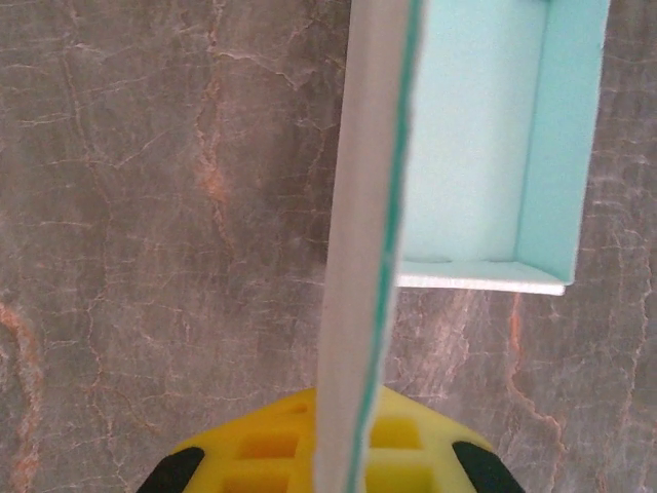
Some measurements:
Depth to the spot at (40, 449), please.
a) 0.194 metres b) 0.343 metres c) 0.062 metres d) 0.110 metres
a) 0.194 metres
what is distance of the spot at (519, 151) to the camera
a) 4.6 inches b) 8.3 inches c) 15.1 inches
b) 8.3 inches
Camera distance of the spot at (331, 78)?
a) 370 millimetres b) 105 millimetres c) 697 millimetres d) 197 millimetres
d) 197 millimetres
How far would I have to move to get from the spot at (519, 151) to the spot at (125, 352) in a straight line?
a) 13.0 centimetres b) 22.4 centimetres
b) 22.4 centimetres
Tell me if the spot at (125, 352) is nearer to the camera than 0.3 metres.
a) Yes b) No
a) Yes
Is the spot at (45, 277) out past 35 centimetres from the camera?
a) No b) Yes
a) No
